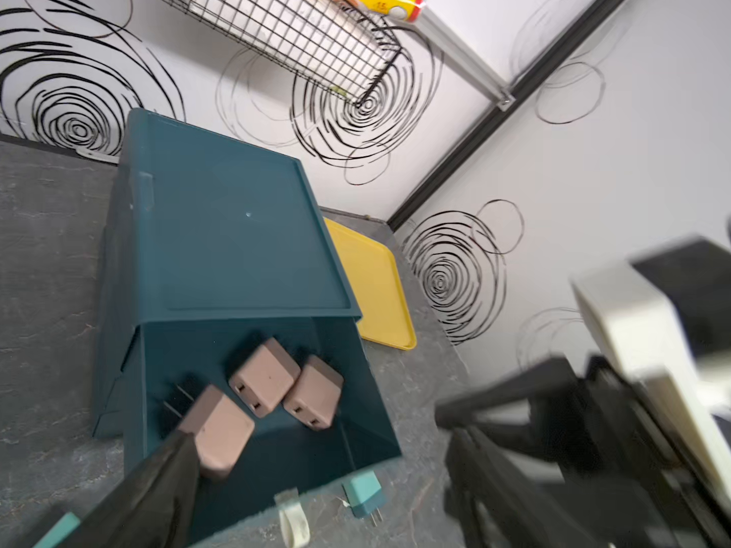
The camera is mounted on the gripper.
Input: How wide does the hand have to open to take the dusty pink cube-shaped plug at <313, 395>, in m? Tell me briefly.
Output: Maybe 0.042 metres.
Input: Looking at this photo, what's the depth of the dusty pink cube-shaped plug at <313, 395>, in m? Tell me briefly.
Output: Somewhere near 0.288 metres.
